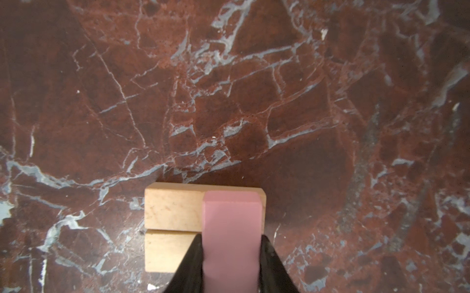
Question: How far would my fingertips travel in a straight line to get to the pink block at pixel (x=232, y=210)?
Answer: 26 millimetres

